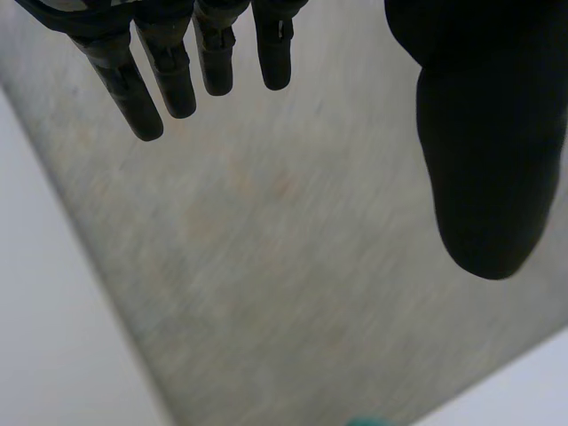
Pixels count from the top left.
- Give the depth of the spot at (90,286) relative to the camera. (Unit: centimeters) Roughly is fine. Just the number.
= 52
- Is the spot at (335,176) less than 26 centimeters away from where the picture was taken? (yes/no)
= no
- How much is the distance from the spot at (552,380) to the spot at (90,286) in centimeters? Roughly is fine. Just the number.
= 65
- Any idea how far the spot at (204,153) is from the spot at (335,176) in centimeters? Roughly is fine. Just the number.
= 21
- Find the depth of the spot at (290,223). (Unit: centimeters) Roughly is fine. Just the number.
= 54
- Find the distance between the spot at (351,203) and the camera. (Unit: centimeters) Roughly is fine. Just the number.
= 55
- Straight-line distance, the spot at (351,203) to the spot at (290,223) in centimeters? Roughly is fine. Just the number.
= 10
